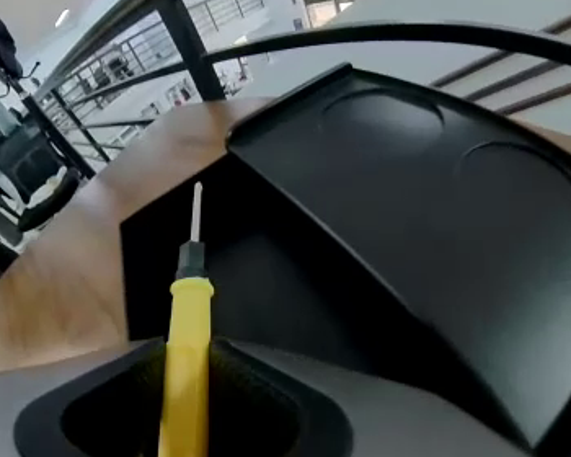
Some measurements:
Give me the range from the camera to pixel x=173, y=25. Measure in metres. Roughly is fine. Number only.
0.46
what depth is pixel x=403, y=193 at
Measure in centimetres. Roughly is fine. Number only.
16
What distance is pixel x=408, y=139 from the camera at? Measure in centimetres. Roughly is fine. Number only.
19
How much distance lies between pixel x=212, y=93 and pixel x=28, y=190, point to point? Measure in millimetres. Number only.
1836
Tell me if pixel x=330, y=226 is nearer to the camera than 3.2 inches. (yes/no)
No
